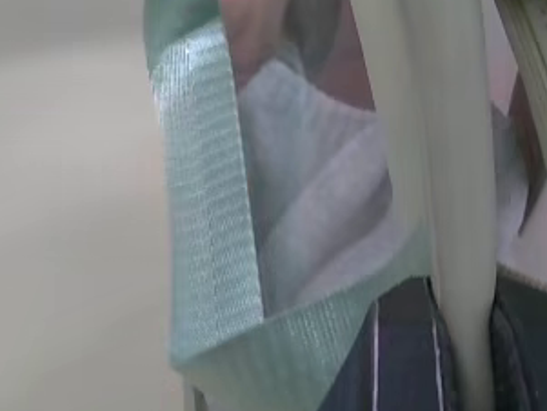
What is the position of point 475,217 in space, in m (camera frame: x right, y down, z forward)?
(0.024, 0.001, 0.083)

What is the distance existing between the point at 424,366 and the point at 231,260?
0.324 feet

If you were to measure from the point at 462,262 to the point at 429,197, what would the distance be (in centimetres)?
1.0

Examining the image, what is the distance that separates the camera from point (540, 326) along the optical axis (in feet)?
0.233

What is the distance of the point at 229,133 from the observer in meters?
0.182

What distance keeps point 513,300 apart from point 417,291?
0.011m

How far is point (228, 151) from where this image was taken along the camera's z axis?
7.07 inches

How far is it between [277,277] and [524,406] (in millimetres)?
99

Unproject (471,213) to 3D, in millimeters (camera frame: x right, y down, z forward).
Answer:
(23, 1, 83)

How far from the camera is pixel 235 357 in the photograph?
125mm

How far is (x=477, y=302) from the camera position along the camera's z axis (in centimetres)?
7.8

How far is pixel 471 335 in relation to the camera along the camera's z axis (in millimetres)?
76

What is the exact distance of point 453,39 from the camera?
9.2 cm

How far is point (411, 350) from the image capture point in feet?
0.231

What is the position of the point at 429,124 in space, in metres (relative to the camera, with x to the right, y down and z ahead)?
(0.020, -0.010, 0.089)

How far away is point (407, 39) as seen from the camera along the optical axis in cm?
9.7
